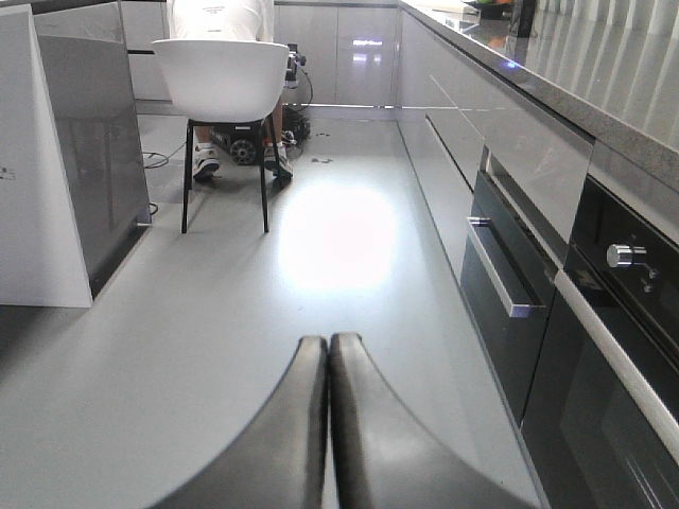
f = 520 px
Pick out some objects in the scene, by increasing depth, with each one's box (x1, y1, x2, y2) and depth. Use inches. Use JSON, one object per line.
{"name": "black oven", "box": [522, 177, 679, 509], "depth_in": 31.3}
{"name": "gray cabinet", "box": [399, 14, 592, 263], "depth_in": 39.3}
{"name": "black oven", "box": [460, 170, 557, 423], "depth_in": 47.1}
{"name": "white panel", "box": [0, 5, 92, 308], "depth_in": 65.2}
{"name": "gray cabinet", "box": [398, 14, 484, 281], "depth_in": 77.9}
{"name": "white chair", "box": [152, 39, 289, 233], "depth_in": 78.9}
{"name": "white sneaker", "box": [264, 145, 293, 179], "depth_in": 106.6}
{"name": "white sneaker", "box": [193, 143, 220, 181], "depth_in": 108.9}
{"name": "white panel", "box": [275, 5, 337, 104], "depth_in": 144.2}
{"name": "white panel", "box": [336, 7, 398, 105], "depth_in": 144.9}
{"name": "gray cabinet", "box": [276, 4, 398, 106], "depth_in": 146.7}

